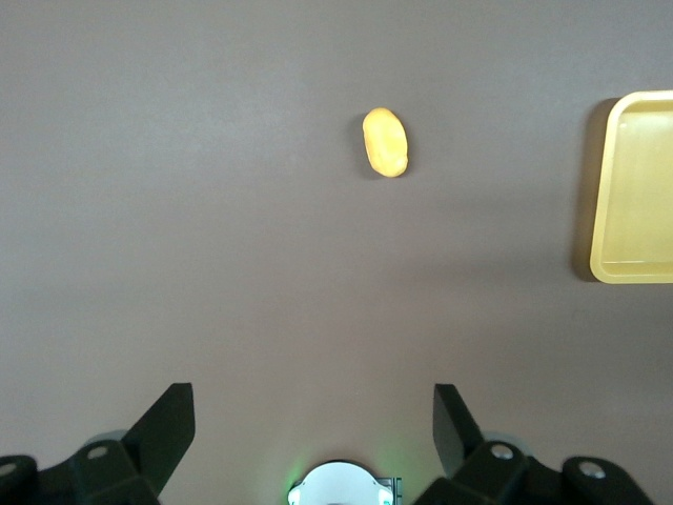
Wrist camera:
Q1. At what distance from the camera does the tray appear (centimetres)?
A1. 57.4 cm

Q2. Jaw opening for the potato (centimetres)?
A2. 5.9 cm

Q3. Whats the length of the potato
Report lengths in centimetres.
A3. 9.1 cm

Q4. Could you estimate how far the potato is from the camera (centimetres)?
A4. 53.5 cm

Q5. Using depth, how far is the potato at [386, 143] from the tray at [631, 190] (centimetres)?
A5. 36.0 cm

